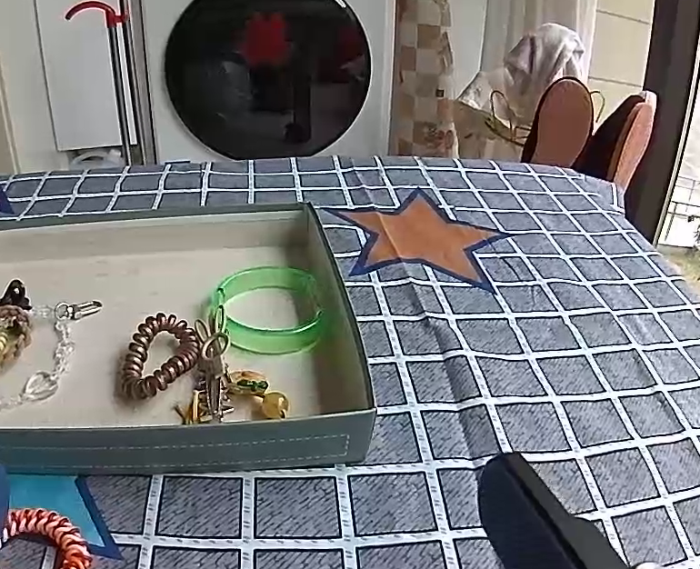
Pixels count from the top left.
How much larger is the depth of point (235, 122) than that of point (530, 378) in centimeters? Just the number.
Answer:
99.0
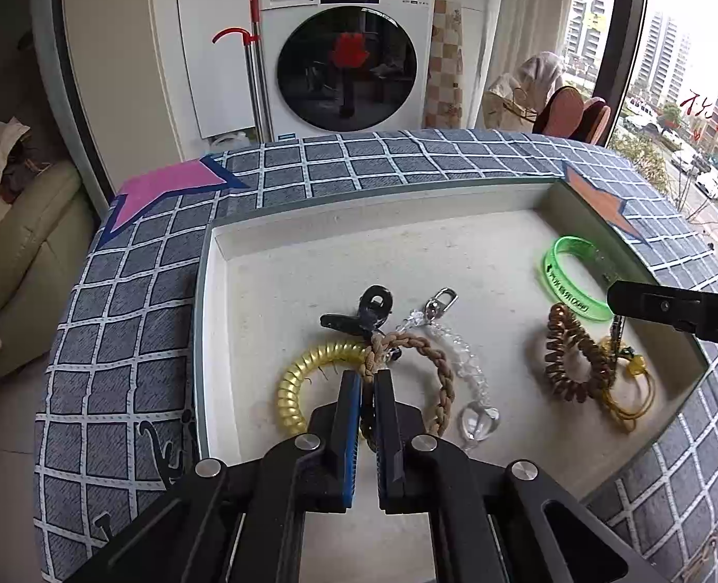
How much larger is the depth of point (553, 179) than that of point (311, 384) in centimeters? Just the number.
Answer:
8.3
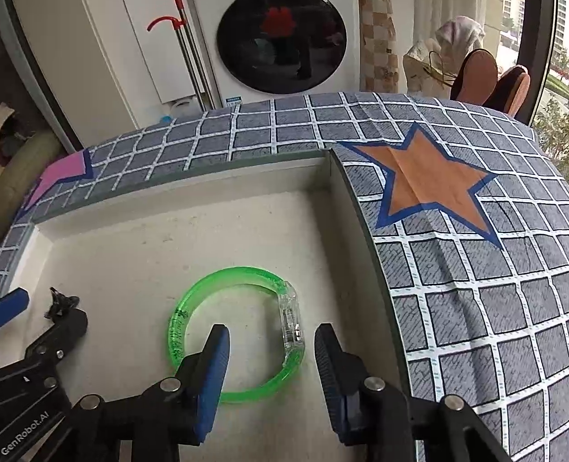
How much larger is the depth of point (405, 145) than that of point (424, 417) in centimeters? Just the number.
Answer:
17.8
